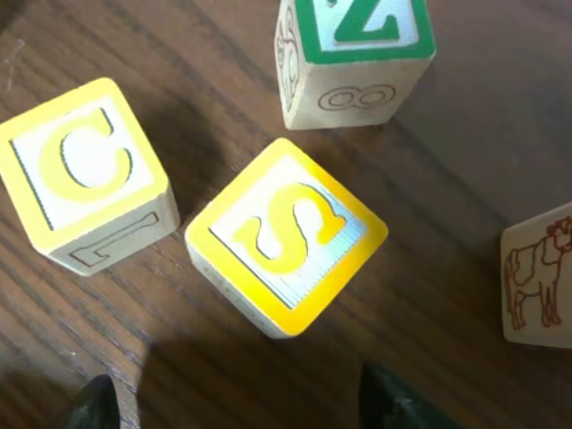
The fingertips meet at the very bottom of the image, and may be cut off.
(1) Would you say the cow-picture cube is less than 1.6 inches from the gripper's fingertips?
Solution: No
